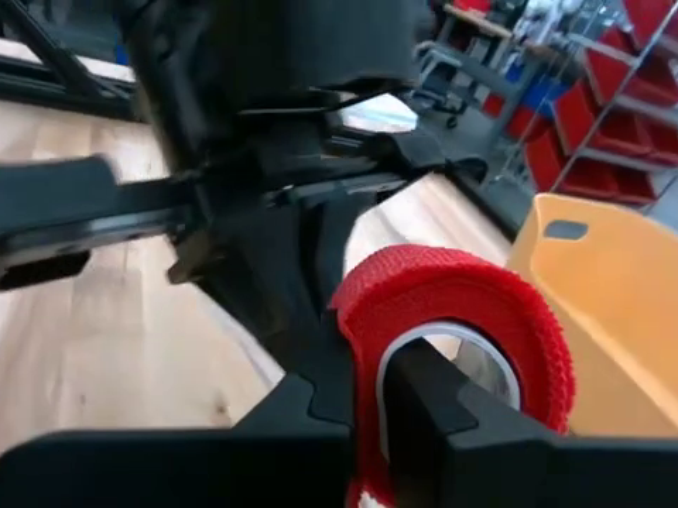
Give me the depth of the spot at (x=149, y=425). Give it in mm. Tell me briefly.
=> Somewhere near 237 mm.
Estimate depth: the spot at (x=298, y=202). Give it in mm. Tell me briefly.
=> 155 mm from the camera.
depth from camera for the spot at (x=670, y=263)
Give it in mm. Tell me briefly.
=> I'd say 430 mm.
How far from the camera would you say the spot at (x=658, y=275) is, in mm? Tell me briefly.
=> Around 437 mm.
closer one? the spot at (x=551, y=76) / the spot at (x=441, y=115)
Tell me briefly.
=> The spot at (x=551, y=76) is nearer.
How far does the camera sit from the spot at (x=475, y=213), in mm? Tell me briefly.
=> Depth: 627 mm.
